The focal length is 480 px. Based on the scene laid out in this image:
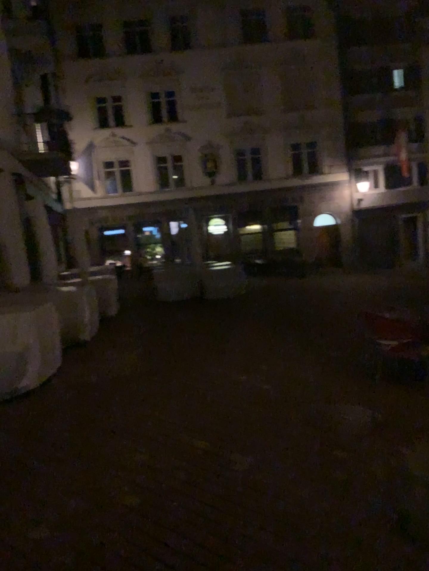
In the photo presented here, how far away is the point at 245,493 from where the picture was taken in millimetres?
3057

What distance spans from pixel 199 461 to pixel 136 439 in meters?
0.67

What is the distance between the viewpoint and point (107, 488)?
3154 millimetres

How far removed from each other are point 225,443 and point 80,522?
1345mm

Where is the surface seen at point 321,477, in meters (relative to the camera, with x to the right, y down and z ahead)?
(0.73, 1.33, 3.22)

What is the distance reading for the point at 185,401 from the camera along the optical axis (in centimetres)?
479

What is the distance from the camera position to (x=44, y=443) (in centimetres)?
389

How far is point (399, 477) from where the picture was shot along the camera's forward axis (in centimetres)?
306

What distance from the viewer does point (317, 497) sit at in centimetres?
297

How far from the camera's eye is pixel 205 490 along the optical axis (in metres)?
3.10

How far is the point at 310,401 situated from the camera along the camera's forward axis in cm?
469

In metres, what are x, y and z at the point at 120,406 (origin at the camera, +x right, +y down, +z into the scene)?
(-0.91, 1.25, 4.70)

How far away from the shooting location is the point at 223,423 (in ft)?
13.8

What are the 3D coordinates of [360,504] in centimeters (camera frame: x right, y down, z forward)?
(88, 135, 288)
